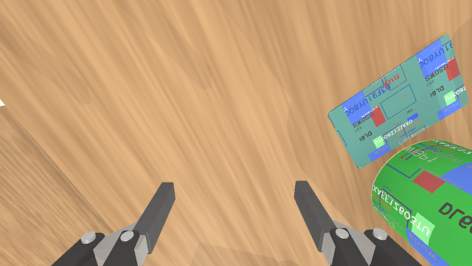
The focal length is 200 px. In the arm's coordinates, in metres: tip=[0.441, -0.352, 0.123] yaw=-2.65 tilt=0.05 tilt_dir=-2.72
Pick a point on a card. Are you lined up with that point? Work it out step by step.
Card: pixel (401, 103)
Going straight down, the gripper lands at: (232, 167)
Gap right in the image ≈ 0.116 m
Gap up in the image ≈ 0.046 m
Image right, in the arm's axes = (cos(yaw), sin(yaw)) = (cos(-2.65), sin(-2.65)) = (-0.882, -0.472)
Image up, in the arm's axes = (-sin(yaw), cos(yaw)) = (0.472, -0.882)
Move = gap right · image right + gap up · image up = 0.116 · (-0.882, -0.472) + 0.046 · (0.472, -0.882) = (-0.081, -0.095) m
Target = tip + move = (0.441, -0.352) + (-0.081, -0.095) = (0.360, -0.447) m
Length of the move = √((-0.081)² + (-0.095)²) = 0.125 m
Lined up (within 0.02 m)? 0.125 ≥ 0.02, so no
